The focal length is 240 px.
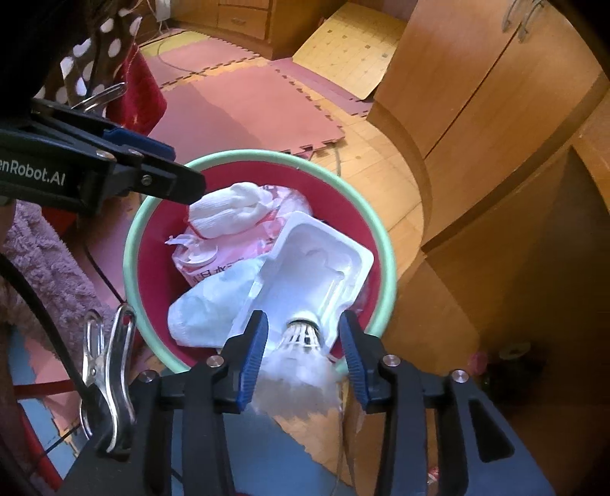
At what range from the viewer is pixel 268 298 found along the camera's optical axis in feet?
0.56

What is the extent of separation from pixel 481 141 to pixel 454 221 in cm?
17.0

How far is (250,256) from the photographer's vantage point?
7.98 inches

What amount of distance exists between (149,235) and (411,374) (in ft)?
0.76

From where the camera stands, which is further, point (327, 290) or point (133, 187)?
point (327, 290)

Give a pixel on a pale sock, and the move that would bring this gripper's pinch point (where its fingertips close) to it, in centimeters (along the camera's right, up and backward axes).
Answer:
(214, 305), offset (-6.9, -0.7, -4.3)

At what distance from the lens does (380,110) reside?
2.055 feet

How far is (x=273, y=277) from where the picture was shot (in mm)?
172

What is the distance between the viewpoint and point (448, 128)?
39.7 centimetres

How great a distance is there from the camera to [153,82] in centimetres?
28.4

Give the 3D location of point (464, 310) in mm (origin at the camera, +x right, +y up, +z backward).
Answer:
(290, -104, -327)

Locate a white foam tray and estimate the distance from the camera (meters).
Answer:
(317, 266), 0.179 meters

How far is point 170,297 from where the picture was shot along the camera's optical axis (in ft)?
0.67

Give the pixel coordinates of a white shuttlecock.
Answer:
[301,355]

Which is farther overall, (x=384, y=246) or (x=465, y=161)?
(x=465, y=161)

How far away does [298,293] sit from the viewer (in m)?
0.17

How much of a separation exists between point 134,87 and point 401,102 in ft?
2.15

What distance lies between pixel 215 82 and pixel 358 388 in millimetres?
980

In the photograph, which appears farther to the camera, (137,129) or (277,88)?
(277,88)

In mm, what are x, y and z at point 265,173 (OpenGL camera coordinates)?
(-38, 86, -246)
